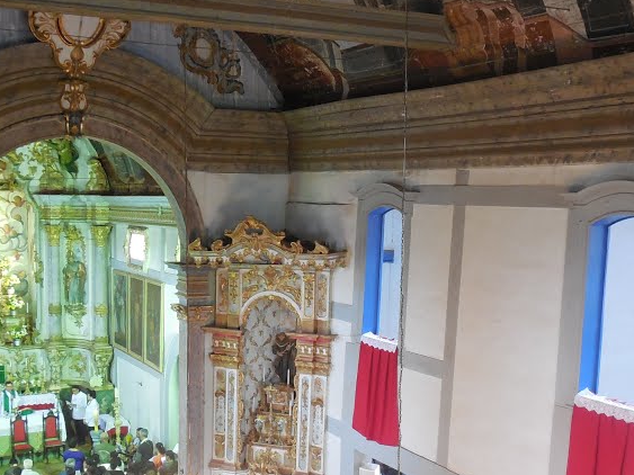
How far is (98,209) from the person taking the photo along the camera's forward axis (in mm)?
18123

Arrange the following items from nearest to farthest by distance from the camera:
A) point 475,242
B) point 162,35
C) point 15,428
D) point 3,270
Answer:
1. point 475,242
2. point 162,35
3. point 15,428
4. point 3,270

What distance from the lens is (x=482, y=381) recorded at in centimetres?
969

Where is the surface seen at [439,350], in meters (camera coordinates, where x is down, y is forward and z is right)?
(1.33, 10.35, 1.44)

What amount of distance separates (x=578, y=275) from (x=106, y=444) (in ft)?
37.1

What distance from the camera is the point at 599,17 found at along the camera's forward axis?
311 inches

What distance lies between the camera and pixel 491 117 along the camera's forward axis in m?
9.56

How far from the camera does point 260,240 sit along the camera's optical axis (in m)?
12.5

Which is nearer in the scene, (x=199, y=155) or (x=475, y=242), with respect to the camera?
(x=475, y=242)

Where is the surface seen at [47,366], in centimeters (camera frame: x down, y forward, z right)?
(270, 1838, -563)

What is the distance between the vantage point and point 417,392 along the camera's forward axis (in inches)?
421

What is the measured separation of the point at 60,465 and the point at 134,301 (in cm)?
342

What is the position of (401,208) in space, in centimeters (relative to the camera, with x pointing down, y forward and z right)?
(-35, 1101, 104)

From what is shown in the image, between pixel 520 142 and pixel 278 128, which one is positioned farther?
pixel 278 128

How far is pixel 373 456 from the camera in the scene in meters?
11.6

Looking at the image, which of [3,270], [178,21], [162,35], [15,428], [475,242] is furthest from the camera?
[3,270]

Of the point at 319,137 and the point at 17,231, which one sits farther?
the point at 17,231

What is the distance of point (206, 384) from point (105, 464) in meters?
3.42

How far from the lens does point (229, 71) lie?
13.2 m

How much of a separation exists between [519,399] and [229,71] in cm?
668

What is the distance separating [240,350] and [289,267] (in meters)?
1.46

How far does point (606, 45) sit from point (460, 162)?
2.41 metres

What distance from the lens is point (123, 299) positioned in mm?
17917
